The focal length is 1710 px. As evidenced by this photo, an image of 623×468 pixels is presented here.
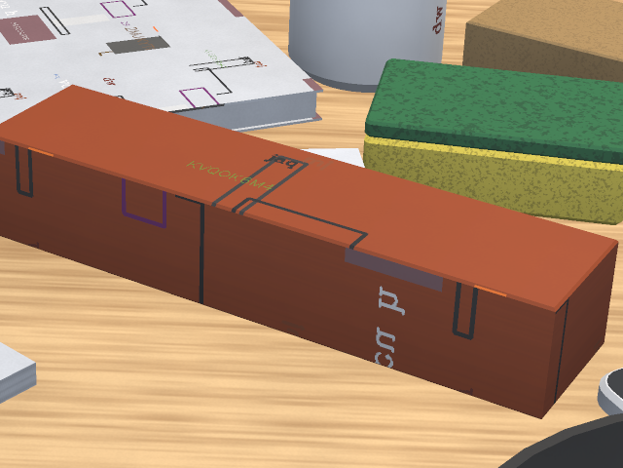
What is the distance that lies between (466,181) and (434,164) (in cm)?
1.3

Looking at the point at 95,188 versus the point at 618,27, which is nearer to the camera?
the point at 95,188

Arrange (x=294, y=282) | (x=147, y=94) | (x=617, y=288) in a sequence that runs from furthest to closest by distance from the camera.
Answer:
(x=147, y=94), (x=617, y=288), (x=294, y=282)

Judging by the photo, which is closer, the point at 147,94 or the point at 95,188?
the point at 95,188

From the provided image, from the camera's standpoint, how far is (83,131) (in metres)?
0.553

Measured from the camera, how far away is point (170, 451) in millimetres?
464

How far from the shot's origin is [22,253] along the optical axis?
55.6cm

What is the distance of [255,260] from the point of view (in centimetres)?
51.3

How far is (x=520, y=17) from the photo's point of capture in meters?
0.678

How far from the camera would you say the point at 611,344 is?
522 millimetres

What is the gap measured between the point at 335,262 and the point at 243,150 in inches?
2.58

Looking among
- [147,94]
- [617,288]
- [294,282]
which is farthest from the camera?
[147,94]

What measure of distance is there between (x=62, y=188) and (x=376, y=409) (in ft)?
0.422

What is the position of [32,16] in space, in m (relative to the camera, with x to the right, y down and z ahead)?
(-0.115, -0.089, 0.704)

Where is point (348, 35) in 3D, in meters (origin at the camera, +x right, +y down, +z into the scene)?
(0.015, -0.077, 0.665)

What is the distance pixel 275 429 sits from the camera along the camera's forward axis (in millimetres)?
475

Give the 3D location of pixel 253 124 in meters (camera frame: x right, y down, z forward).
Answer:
(-0.022, -0.041, 0.647)

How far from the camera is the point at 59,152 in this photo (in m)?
0.539

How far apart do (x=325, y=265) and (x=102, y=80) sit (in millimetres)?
183

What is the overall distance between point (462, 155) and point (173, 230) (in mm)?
115

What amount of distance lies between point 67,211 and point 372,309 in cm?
11.0

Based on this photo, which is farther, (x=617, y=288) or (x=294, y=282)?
(x=617, y=288)

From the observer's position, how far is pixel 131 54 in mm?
673
